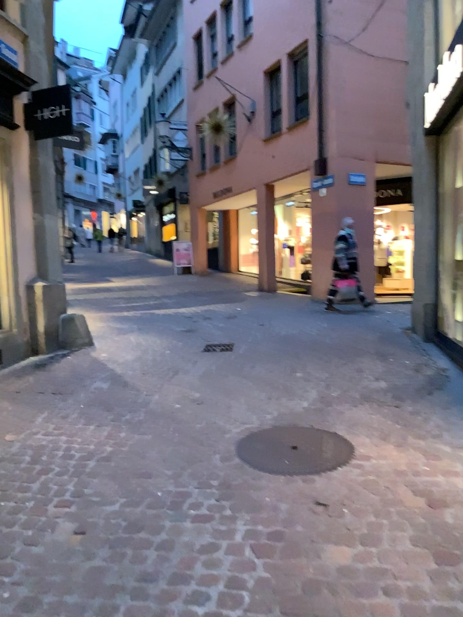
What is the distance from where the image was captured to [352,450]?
9.86 feet

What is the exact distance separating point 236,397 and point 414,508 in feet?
6.37

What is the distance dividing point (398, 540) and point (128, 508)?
4.09 feet

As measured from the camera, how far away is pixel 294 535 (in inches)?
86.4

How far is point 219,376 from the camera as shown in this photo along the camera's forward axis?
4.63 m

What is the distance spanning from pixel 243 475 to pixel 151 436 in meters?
0.84

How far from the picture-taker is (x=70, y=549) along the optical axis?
219cm

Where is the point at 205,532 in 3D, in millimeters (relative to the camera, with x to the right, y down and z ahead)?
(-112, 1014, 2256)

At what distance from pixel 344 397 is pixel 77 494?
214cm

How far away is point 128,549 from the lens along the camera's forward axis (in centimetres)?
216

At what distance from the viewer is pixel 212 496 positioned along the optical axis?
2574 millimetres

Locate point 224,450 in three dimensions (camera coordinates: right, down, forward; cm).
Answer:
(-4, 90, 312)

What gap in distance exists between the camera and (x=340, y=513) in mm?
2340

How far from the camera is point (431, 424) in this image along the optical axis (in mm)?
3340

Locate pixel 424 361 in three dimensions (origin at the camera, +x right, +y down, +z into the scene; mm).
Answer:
(1860, 574, 4930)

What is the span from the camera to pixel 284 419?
359cm

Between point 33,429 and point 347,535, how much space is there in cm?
236
